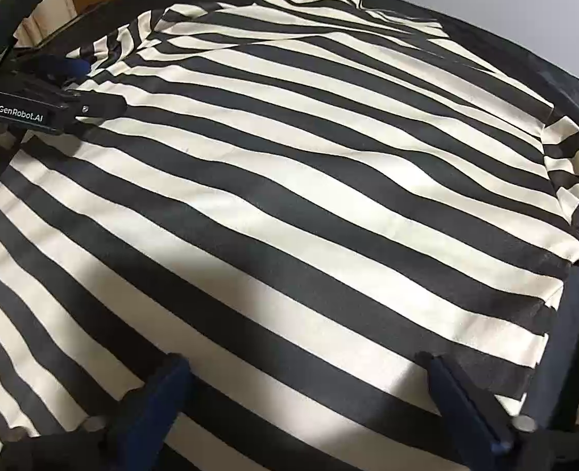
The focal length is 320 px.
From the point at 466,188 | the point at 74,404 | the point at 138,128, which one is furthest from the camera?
the point at 138,128

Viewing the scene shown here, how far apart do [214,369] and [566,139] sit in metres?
0.263

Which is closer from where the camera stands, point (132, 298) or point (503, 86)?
point (132, 298)

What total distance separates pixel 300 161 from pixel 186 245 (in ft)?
0.226

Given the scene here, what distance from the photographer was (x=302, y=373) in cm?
11.1

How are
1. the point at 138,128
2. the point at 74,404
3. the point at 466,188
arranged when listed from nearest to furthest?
the point at 74,404 < the point at 466,188 < the point at 138,128

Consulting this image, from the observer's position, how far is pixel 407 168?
0.510 feet

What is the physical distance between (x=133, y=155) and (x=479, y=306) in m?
0.203

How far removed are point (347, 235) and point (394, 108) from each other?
0.102 m

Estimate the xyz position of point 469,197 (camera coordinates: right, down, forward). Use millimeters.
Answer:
(93, -22, 148)

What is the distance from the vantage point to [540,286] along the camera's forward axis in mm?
117

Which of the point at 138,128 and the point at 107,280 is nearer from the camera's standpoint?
the point at 107,280

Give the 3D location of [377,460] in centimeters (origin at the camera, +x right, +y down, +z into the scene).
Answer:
(3.1, 8.1, 9.2)

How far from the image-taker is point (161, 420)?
86mm

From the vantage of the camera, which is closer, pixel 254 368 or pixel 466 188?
pixel 254 368

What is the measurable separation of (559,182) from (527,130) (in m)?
0.047

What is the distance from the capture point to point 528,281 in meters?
0.120

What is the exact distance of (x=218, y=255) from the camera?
5.36 inches

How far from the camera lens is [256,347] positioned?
0.382 feet

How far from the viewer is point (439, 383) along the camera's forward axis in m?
0.095

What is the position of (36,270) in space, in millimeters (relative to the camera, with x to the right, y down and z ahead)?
(-147, 15, 142)

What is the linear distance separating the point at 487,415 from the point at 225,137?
0.177m

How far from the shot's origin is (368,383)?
107 millimetres
